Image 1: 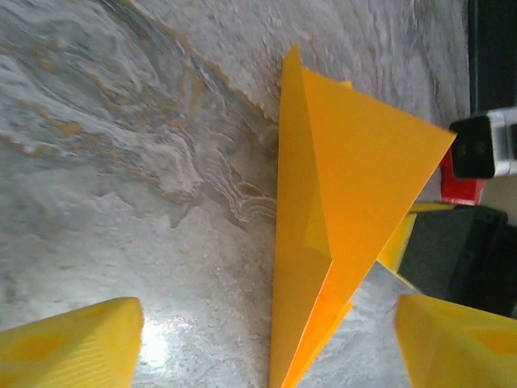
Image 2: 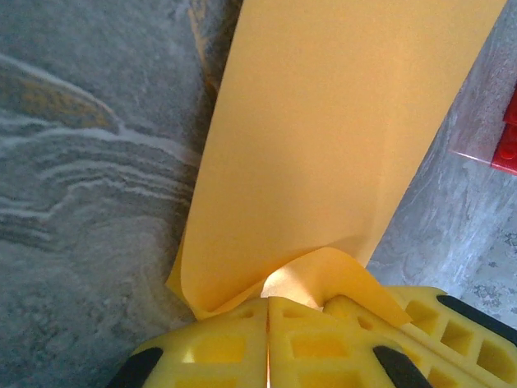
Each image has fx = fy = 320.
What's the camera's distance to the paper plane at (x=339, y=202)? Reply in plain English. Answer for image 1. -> The z-distance from the camera to the paper plane at (x=339, y=202) is 0.133 meters.
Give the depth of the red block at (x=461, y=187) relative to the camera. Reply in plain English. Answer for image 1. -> The red block at (x=461, y=187) has a depth from the camera of 0.325 meters.
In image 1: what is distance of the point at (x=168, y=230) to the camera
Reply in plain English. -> The photo places the point at (x=168, y=230) at a depth of 0.129 meters.
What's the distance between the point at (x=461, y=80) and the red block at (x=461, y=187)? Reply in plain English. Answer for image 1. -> As the crow flies, the point at (x=461, y=80) to the red block at (x=461, y=187) is 0.113 meters.
